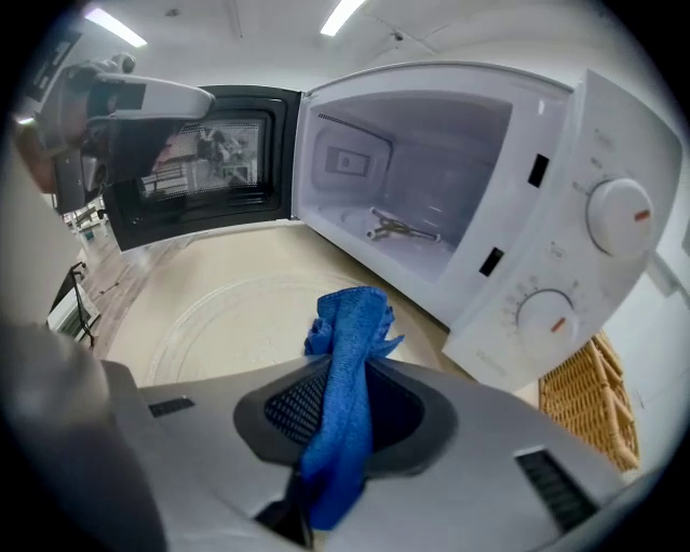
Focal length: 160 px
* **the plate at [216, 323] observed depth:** 132 millimeters.
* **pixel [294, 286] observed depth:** 190 millimeters.
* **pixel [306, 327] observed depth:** 150 millimeters.
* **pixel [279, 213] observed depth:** 296 millimeters.
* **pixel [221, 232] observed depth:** 257 millimeters.
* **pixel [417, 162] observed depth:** 337 millimeters.
